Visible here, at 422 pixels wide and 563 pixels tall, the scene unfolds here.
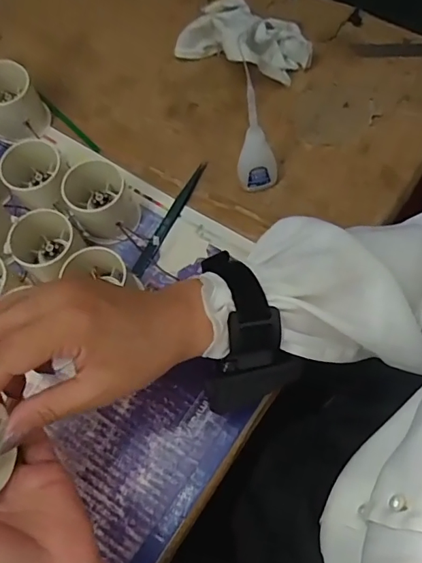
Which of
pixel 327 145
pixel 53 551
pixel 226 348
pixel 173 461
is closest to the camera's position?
pixel 53 551

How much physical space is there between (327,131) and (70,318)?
324 mm

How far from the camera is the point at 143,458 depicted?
1.158ft

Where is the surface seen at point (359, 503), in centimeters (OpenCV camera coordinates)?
(10.9, 16.3, 32.5)

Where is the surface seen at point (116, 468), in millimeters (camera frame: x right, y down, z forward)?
(-71, 142, 353)

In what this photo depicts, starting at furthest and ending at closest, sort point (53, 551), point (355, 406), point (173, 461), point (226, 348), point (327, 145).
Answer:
1. point (327, 145)
2. point (355, 406)
3. point (173, 461)
4. point (226, 348)
5. point (53, 551)

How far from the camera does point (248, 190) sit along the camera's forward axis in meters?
0.437

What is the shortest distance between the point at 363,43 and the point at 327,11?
2.47 inches

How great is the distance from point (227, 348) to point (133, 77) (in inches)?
13.63

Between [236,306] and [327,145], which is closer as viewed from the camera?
[236,306]

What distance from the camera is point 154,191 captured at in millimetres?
451

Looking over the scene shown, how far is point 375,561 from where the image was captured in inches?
9.72

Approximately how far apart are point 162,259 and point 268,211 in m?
0.105

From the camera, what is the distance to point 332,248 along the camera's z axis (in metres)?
0.322

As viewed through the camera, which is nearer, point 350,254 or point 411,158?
point 350,254

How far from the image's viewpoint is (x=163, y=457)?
1.151 ft

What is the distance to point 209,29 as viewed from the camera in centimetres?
48.4

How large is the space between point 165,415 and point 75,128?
29.7 cm

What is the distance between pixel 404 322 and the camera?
326mm

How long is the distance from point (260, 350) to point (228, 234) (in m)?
0.142

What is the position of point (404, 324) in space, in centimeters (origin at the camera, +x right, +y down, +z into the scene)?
(14.0, 3.2, 32.6)

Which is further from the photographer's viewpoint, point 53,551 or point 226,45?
point 226,45

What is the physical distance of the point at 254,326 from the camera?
0.977ft
